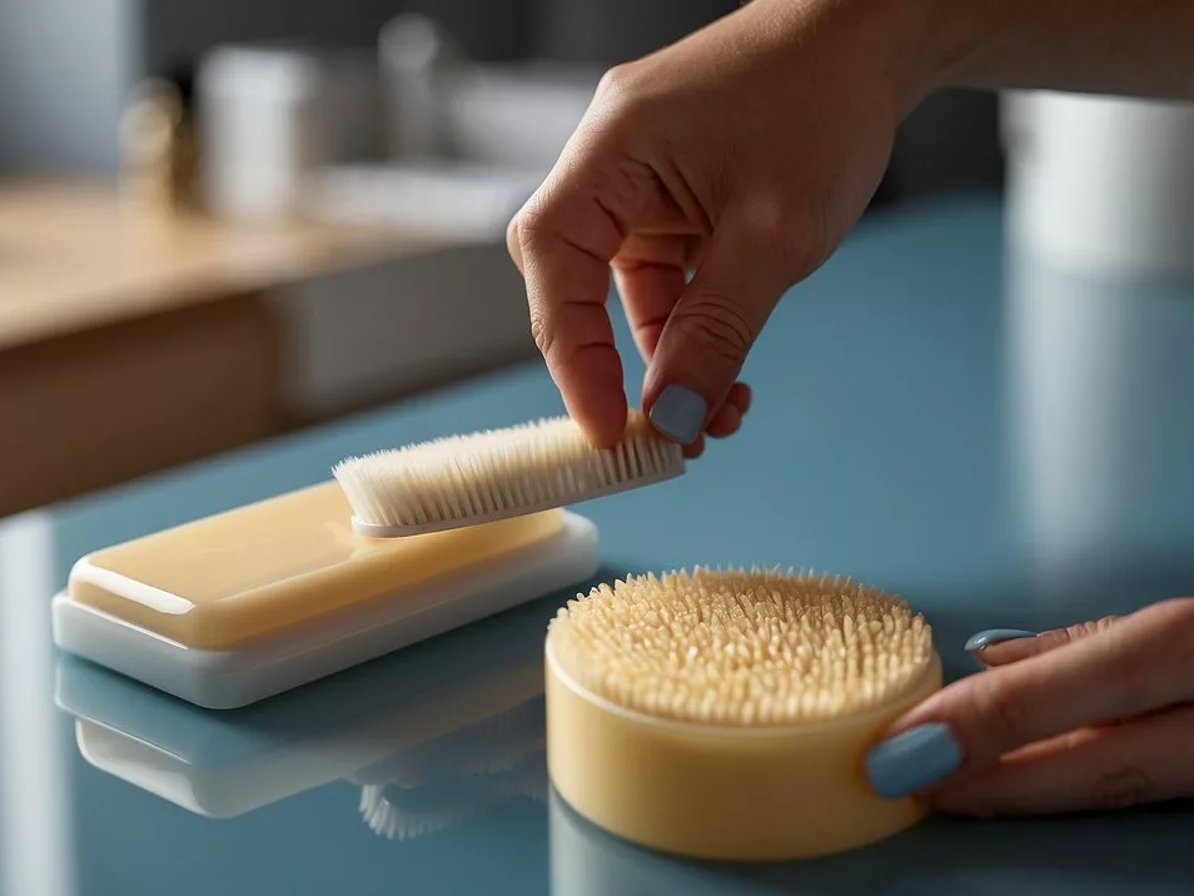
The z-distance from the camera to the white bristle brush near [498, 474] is 0.628 metres.
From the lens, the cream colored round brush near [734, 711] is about 0.532 metres away.
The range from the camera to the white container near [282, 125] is 1.515 metres.
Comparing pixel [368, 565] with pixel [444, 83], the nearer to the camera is pixel [368, 565].
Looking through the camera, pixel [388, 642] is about 0.631 metres away.
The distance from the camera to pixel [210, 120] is 1.559 metres.
